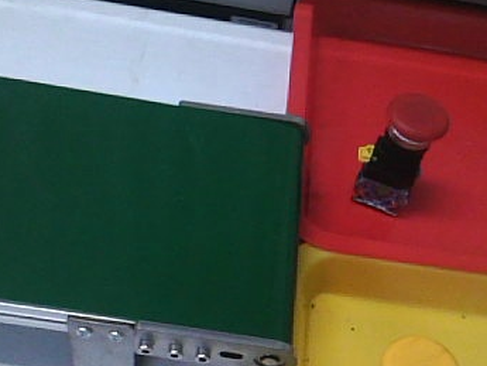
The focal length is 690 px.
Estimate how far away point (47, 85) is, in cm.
41.2
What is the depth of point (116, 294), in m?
0.34
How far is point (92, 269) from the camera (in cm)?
35.0
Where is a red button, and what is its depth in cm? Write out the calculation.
Position in the image: (419, 119)
Edge pixels: (397, 96), (438, 137)
Apparent size = sqrt((438 - 397)^2 + (137 - 96)^2) = 58 px
Physical size ≈ 3.5 cm
Depth = focal length * physical size / apparent size = 690 * 3.5 / 58 = 41.6 cm
